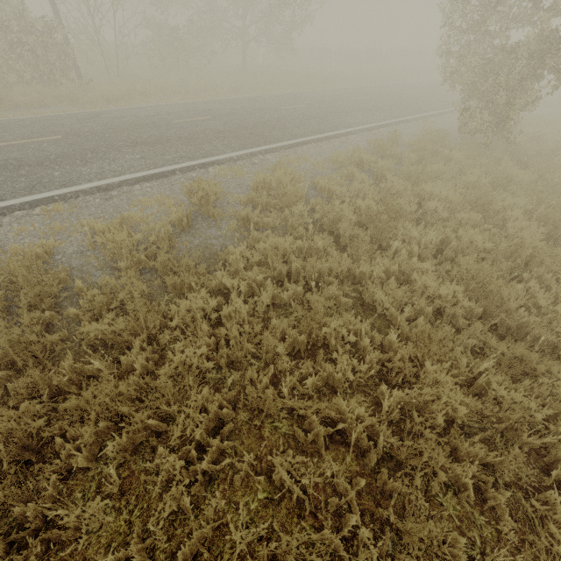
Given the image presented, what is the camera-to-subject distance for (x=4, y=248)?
15.8 ft

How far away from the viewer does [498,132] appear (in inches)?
392

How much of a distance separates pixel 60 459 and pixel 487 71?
14659 mm

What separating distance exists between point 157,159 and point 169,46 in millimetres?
18033

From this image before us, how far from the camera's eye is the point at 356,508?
2.41m

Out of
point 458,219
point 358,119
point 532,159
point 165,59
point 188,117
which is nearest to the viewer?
point 458,219

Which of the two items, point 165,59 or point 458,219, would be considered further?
point 165,59

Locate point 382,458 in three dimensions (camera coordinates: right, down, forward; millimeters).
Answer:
(1049, 1832, 2881)

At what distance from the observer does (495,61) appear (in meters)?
10.2

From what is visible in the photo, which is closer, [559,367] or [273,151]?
[559,367]

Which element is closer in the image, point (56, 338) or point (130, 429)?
point (130, 429)

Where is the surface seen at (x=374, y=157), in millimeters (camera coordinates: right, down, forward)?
(2808, -3670, 8359)

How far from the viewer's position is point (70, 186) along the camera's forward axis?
6.27 m

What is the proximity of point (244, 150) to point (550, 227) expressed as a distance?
25.6 feet

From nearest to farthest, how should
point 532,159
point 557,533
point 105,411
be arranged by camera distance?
point 557,533 < point 105,411 < point 532,159

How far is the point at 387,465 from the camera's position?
2.84 metres

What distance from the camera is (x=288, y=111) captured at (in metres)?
12.2

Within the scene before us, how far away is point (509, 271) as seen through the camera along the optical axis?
4.90m

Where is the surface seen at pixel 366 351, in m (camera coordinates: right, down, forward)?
(1.13, 0.93, 3.67)

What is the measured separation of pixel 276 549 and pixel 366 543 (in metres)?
0.77

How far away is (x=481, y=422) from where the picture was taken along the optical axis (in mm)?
3203

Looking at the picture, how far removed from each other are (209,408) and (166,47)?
25.8m

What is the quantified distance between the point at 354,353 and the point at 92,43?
20034 mm
